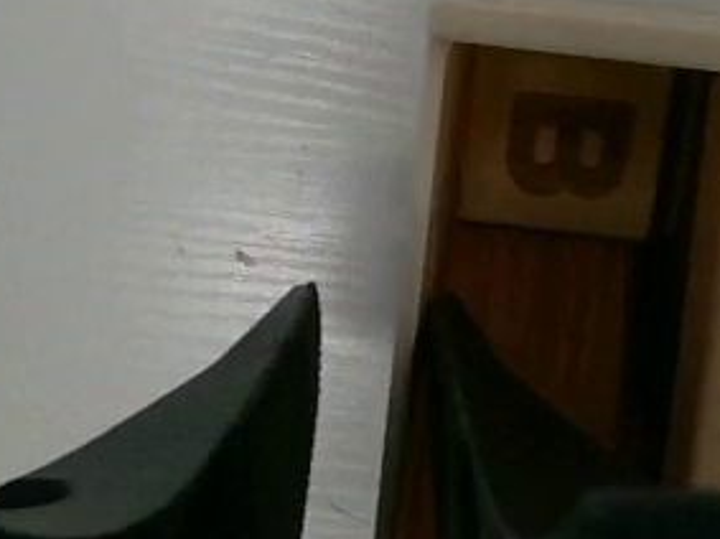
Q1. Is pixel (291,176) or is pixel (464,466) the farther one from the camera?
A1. pixel (291,176)

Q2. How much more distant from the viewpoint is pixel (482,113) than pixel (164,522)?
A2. about 6.9 centimeters

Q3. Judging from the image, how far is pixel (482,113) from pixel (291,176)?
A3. about 5.9 centimeters

